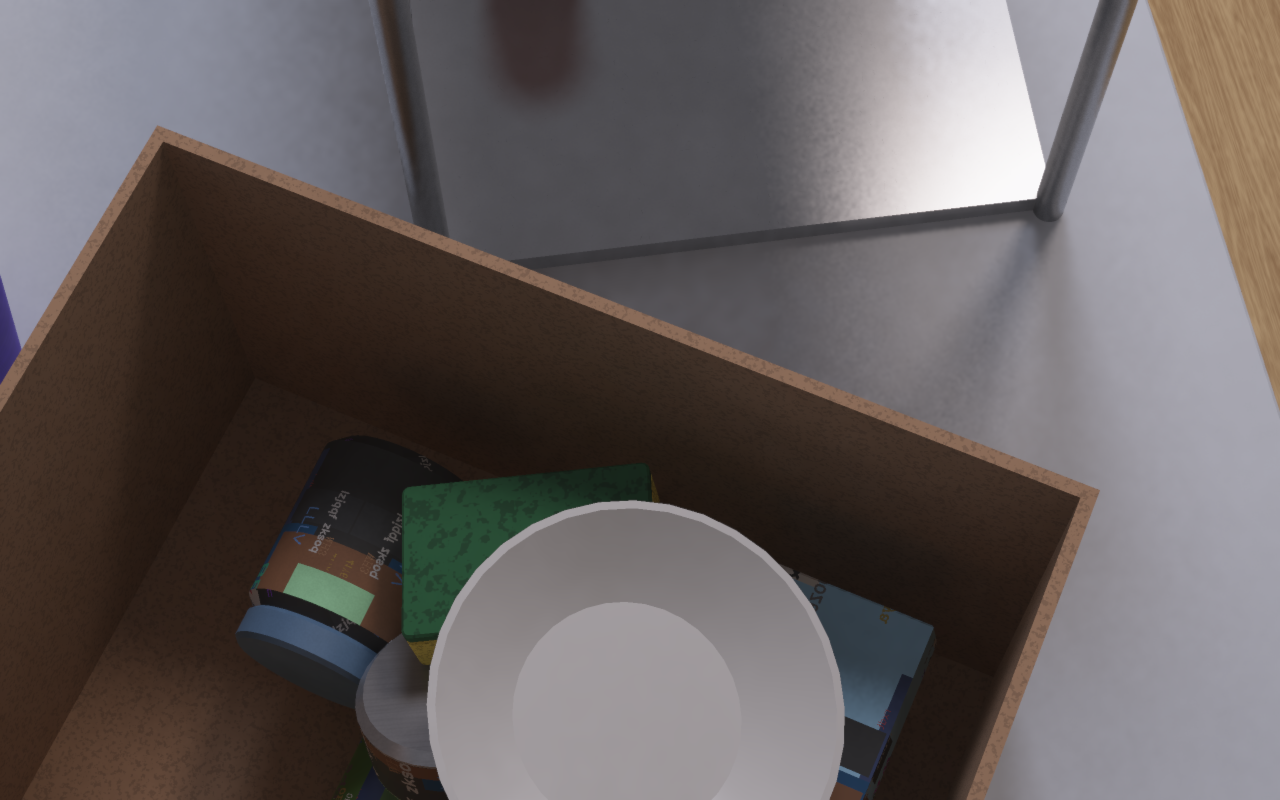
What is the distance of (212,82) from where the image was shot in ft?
3.655

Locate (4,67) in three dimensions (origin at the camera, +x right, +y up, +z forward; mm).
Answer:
(-321, 168, 1118)

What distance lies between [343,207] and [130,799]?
0.298m

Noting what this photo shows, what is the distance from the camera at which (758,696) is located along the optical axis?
82.5cm

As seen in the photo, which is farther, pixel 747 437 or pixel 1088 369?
pixel 1088 369

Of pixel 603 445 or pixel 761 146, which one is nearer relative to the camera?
pixel 603 445

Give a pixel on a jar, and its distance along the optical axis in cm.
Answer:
(337, 568), 89.0 cm

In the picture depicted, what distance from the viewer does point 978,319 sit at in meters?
1.059

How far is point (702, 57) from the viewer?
3.625 feet

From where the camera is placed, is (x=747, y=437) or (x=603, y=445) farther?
(x=603, y=445)

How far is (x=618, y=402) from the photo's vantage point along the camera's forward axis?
885 millimetres

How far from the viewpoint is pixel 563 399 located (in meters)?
0.907

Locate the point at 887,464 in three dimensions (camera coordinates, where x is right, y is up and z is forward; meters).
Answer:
(0.093, -0.024, 0.829)

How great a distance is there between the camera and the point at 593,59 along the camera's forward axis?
43.49 inches

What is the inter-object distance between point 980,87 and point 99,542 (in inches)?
18.89

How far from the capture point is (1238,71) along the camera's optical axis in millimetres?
1989

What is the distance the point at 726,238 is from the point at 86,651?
0.355 m

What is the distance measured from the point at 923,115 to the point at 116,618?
17.90 inches
